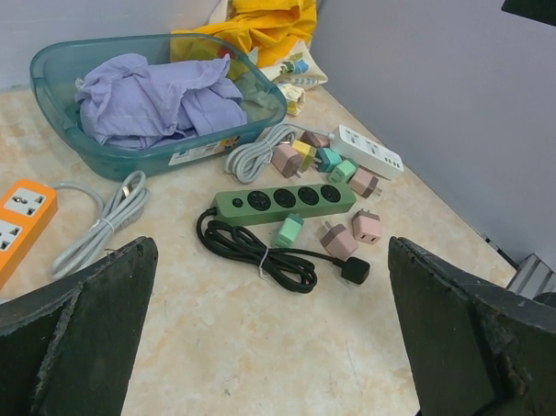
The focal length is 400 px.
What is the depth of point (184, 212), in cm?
56.9
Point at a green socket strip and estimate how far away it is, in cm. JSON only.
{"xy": [255, 207], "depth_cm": 58.2}
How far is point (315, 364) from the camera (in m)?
0.493
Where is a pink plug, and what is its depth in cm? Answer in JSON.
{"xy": [366, 222], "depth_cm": 65.1}
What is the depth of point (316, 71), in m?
0.835
